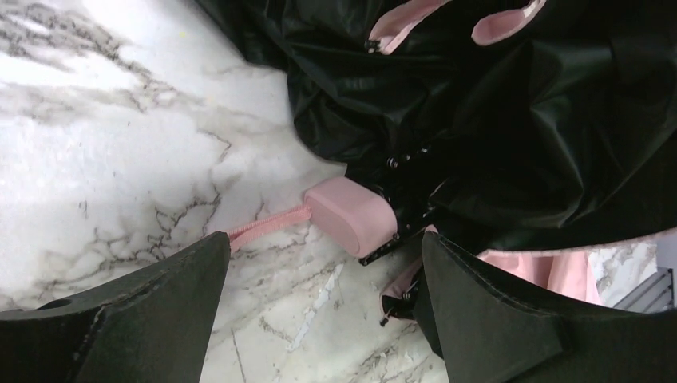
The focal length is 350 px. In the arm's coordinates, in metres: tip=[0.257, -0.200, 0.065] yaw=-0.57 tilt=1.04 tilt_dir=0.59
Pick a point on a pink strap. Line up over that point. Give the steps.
Pink strap: pixel (243, 234)
Going straight down, the gripper lands at: (274, 232)
Error right in the picture: about -0.019 m
Error up in the picture: about 0.000 m
Picture right, in the arm's axes = (cos(yaw), sin(yaw)) = (cos(-0.57), sin(-0.57)) = (0.842, -0.540)
Picture up, in the arm's axes = (-sin(yaw), cos(yaw)) = (0.540, 0.842)
Move = error right * picture right + error up * picture up = -0.019 * (0.842, -0.540) + 0.000 * (0.540, 0.842) = (-0.016, 0.010) m
Target = tip + move = (0.257, -0.200) + (-0.016, 0.010) = (0.241, -0.190) m
Length of the move = sqrt((-0.016)^2 + 0.010^2) = 0.019 m
Lined up to begin with (within 0.02 m)? 0.019 < 0.02, so yes
